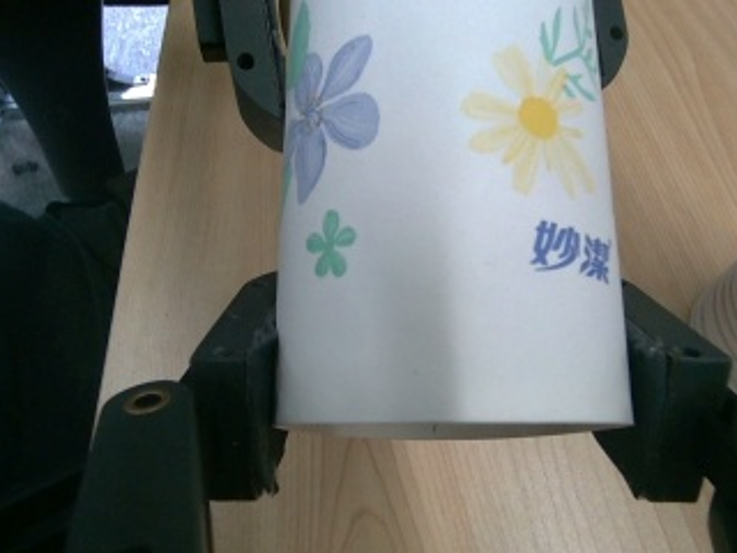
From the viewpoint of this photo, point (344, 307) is 65 millimetres away.
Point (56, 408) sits 261 millimetres from the camera.
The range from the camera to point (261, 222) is 247 millimetres.
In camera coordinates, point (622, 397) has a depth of 67 millimetres.
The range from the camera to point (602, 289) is 68 millimetres.
